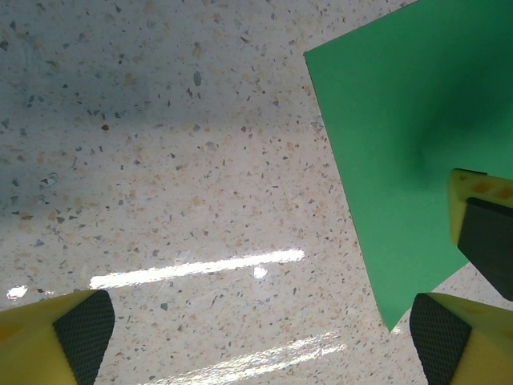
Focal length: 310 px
Operator: Left or right of the gripper: the thin bright green paper sheet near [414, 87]?
Robot: right
Operator: How much do I need to move up or down, in my own frame, to center the gripper on the thin bright green paper sheet? [centimeters]
Robot: up by 4.5
